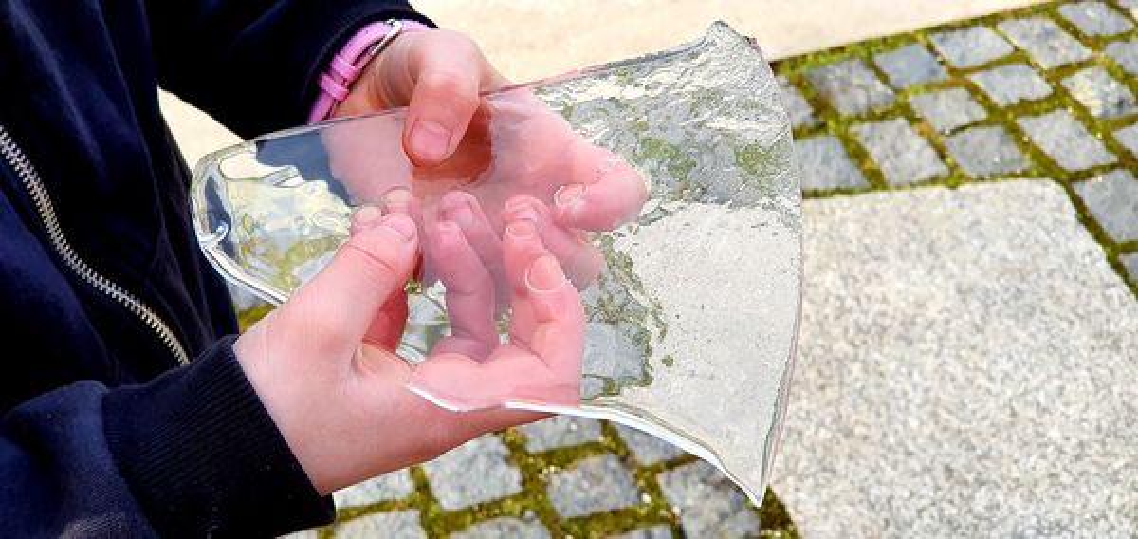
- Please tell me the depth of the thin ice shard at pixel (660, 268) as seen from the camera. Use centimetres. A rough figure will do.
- about 82 centimetres
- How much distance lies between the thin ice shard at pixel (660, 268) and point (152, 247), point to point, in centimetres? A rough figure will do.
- about 25 centimetres
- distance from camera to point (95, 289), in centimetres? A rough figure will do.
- about 87 centimetres
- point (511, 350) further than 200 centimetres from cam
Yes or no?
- no
